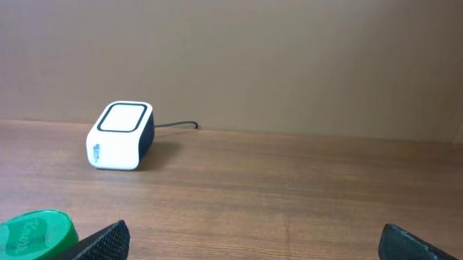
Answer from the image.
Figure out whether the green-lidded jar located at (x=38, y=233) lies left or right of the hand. left
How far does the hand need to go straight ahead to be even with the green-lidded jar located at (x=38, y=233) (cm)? 8.9 cm
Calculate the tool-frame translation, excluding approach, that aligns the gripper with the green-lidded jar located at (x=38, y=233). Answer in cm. left by 18.0 cm, down by 8.9 cm
